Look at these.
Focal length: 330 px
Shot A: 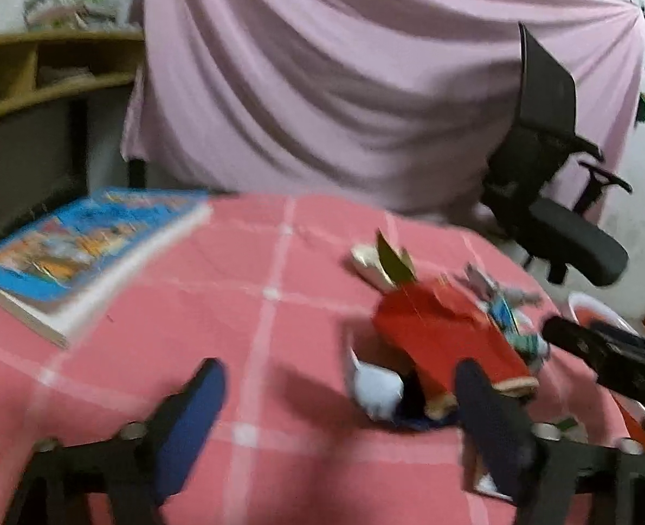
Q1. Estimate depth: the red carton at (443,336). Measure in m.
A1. 0.153 meters

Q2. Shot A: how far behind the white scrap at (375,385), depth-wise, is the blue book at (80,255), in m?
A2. 0.062 meters

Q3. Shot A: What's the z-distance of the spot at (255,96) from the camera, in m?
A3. 0.873 meters

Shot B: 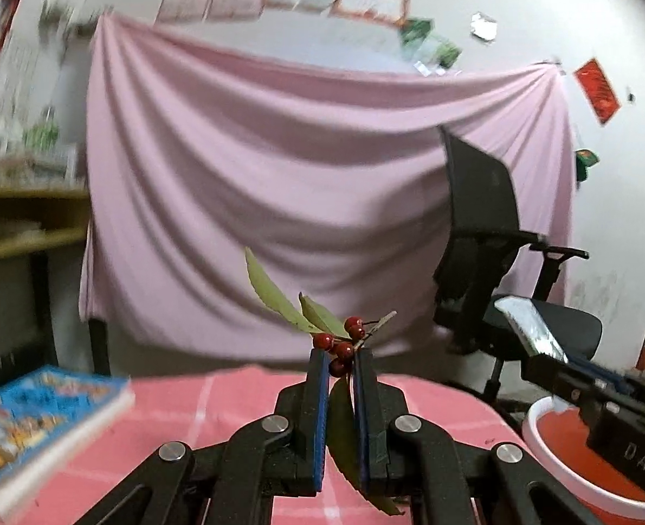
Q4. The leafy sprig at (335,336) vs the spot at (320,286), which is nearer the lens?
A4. the leafy sprig at (335,336)

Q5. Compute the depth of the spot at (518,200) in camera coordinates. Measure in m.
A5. 1.091 meters

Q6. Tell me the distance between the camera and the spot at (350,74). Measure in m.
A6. 0.955 meters

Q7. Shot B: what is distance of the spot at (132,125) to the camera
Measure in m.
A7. 0.851 meters

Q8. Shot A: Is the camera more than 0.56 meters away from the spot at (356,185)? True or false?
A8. true

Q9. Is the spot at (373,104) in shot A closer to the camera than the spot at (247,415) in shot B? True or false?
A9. false

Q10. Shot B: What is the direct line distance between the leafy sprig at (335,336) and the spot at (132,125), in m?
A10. 1.049 meters

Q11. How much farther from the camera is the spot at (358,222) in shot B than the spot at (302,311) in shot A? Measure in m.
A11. 0.808 meters

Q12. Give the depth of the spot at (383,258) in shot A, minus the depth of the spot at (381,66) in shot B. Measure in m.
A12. -0.761 meters

